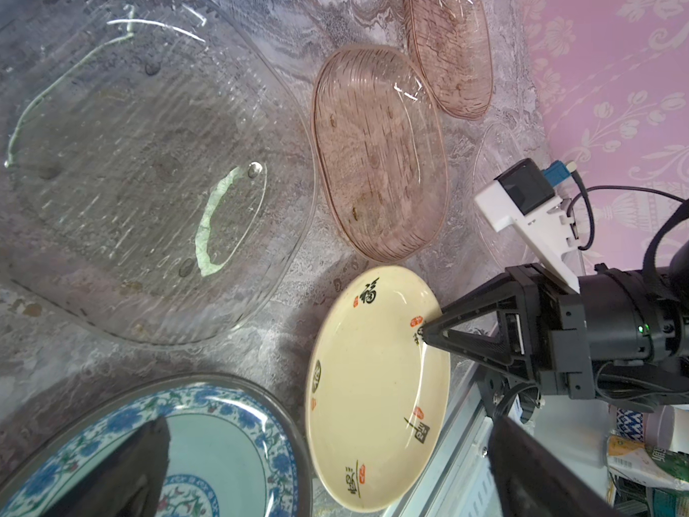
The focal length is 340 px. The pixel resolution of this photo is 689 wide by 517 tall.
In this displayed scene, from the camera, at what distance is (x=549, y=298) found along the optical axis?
0.241 meters

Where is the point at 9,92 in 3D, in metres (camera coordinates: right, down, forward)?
(-0.129, -0.060, 0.122)

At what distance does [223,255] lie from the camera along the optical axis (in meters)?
0.180

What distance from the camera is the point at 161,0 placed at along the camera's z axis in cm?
15.8

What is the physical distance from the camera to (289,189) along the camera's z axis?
0.210m

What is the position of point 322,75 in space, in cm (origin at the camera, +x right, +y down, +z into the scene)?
(-1.5, -11.4, 22.1)

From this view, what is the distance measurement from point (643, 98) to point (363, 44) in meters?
0.480

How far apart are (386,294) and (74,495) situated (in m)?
0.213

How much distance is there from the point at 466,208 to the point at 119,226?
0.315 meters

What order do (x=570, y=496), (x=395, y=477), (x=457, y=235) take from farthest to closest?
1. (x=457, y=235)
2. (x=395, y=477)
3. (x=570, y=496)

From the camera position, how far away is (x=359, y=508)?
0.221 metres

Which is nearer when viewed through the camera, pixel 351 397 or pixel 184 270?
pixel 184 270

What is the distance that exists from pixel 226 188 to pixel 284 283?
0.062 m

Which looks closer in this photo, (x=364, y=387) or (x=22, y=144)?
(x=22, y=144)

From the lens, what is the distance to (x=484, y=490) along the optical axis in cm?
36.7

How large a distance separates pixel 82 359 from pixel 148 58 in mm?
131

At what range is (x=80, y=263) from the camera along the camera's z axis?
137mm

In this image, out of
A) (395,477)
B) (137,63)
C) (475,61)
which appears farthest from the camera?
(475,61)

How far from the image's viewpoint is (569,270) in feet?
0.777

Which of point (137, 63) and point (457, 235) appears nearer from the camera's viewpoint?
point (137, 63)

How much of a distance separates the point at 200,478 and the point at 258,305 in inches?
3.25

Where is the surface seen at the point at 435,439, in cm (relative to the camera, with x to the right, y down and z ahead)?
(7.2, 13.4, 28.3)

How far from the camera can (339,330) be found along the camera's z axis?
0.231 metres
